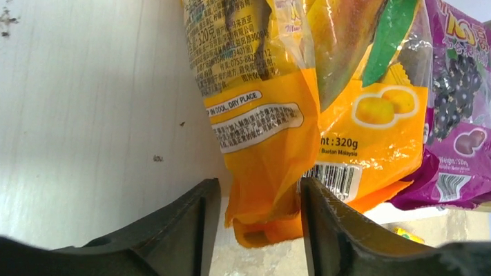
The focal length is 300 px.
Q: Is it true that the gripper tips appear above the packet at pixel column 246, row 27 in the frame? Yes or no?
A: no
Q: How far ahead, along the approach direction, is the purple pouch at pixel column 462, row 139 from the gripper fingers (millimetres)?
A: 75 millimetres
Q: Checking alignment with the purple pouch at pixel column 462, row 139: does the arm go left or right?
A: right
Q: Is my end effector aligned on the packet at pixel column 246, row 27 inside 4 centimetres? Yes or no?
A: no
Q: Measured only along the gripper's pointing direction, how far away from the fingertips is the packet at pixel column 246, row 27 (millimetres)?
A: 19 millimetres
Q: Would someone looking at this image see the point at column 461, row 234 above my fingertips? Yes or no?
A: no
